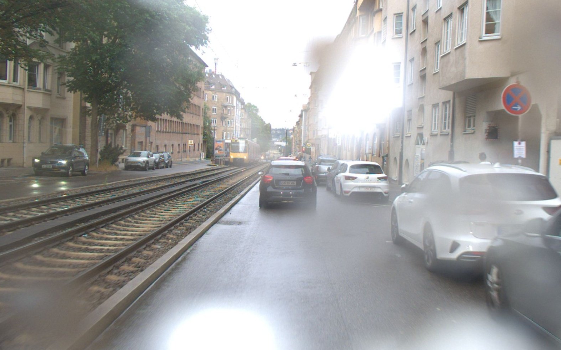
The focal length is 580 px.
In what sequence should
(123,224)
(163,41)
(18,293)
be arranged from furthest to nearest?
(163,41) > (123,224) > (18,293)

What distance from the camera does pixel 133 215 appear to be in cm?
1492

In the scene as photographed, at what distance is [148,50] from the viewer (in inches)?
1484

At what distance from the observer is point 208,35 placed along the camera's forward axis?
40.4 m

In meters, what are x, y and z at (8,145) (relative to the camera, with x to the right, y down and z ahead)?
(-15.93, -1.68, 34.18)

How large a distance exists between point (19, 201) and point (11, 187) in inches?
240

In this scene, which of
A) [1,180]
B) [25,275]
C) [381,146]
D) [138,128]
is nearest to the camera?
[25,275]

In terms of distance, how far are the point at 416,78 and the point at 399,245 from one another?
20980 millimetres

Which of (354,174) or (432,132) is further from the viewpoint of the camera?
(432,132)

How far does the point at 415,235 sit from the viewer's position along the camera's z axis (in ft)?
30.4

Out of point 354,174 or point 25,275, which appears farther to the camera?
point 354,174

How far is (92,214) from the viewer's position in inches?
544

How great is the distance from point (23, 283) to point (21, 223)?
4.99 meters

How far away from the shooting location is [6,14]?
19564 millimetres

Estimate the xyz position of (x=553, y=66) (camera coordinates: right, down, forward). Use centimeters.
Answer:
(716, -272, 1486)

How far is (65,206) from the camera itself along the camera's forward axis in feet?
55.6

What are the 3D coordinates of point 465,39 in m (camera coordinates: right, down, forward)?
(6.18, -4.32, 18.93)

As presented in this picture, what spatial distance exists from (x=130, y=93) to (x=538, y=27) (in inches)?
1282

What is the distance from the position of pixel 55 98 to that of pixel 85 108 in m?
6.48

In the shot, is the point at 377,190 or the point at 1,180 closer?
the point at 377,190

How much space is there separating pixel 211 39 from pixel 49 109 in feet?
39.0

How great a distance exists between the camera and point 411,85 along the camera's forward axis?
103 ft

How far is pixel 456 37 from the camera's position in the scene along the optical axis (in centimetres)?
1966
